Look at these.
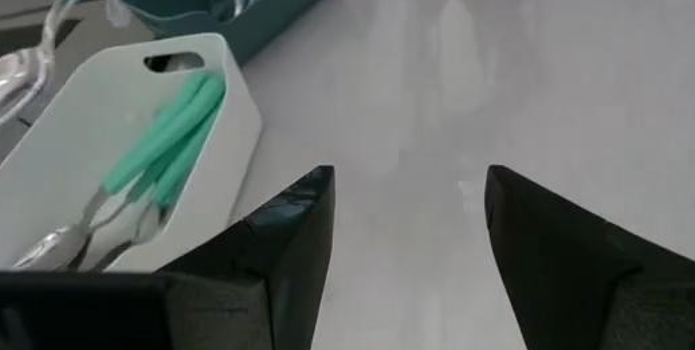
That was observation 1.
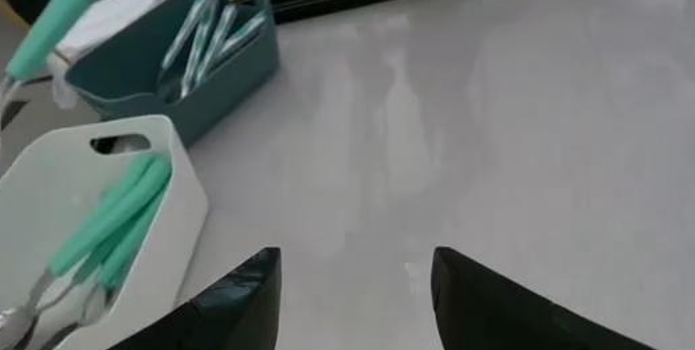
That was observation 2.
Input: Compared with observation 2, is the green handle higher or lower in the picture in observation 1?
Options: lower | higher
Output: higher
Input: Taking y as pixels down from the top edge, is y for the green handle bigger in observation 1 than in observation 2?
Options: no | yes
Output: no
